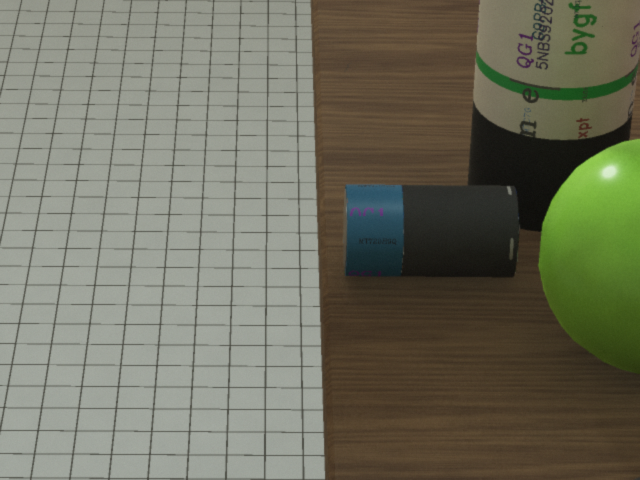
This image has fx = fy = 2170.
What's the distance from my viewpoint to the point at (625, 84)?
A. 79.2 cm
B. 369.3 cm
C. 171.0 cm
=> A
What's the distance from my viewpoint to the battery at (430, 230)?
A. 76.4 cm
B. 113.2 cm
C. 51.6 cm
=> A
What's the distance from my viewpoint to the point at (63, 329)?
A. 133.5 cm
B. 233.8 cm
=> B
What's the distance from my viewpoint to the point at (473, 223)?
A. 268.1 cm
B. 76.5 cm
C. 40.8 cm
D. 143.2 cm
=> B
